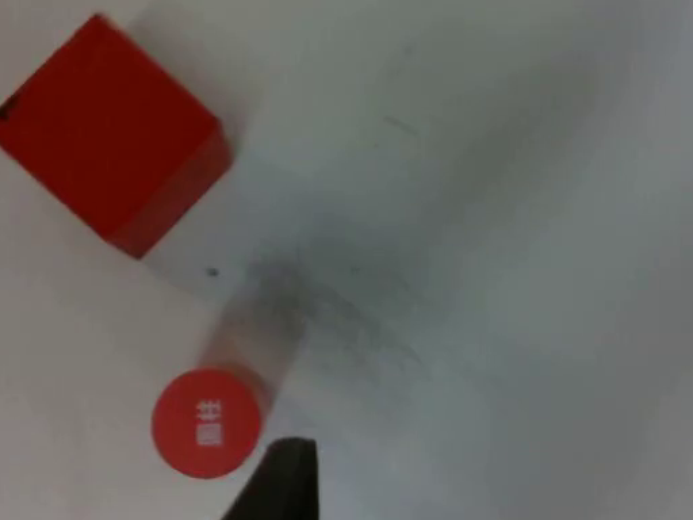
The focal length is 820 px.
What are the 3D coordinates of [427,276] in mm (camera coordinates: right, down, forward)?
(28, 6, 285)

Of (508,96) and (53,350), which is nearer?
(53,350)

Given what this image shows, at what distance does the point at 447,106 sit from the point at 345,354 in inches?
3.75

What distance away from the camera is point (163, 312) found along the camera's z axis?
275 mm

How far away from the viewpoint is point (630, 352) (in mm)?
288

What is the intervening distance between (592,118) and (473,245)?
0.065 m

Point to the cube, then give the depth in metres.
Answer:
(103, 133), 0.229 metres

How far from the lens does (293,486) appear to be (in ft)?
0.322

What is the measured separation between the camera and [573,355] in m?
0.286

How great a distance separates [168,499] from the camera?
26.7 centimetres

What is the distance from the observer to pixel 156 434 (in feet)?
0.688

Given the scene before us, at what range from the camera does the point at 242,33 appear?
0.954 feet

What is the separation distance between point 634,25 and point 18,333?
0.792ft

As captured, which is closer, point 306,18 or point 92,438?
point 92,438

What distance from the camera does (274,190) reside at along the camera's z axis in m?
0.284

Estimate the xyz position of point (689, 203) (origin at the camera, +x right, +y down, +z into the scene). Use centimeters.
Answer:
(12.3, -2.0, 29.8)

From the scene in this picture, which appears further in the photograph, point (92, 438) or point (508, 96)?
point (508, 96)

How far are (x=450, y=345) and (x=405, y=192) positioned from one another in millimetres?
56
